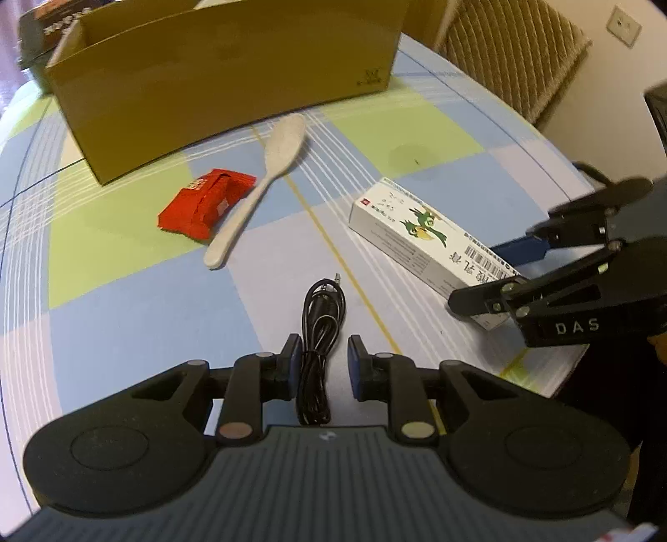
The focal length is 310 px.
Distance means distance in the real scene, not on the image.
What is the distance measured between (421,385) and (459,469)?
3.5 centimetres

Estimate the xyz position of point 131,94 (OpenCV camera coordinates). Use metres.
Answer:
(-0.156, -0.136, 0.181)

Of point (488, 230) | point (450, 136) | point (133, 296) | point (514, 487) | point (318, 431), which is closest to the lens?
point (514, 487)

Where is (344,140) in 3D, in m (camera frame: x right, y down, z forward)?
(0.014, -0.124, 0.288)

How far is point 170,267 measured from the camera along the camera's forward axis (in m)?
0.20

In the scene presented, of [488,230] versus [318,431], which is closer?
[318,431]

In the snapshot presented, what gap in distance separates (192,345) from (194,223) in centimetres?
8.3

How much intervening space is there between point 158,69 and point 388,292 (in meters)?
0.24

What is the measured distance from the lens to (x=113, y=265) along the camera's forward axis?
0.640 feet

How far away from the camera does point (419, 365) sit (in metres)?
0.19

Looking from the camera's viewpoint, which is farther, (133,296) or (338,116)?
(338,116)

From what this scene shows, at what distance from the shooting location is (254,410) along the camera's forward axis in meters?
0.07

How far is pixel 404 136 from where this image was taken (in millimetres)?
305

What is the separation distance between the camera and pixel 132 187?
0.23m

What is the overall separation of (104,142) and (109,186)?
47 millimetres

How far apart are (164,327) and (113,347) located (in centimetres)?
4.2

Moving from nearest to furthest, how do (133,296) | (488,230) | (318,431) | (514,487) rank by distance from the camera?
(514,487), (318,431), (133,296), (488,230)

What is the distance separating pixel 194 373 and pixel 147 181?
22.4 centimetres

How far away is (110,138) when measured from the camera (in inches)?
7.83

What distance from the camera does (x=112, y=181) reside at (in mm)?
234

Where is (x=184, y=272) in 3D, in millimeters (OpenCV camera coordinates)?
(-101, 4, 201)

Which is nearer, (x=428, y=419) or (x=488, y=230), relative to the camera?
(x=428, y=419)

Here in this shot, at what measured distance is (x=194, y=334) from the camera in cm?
18.1
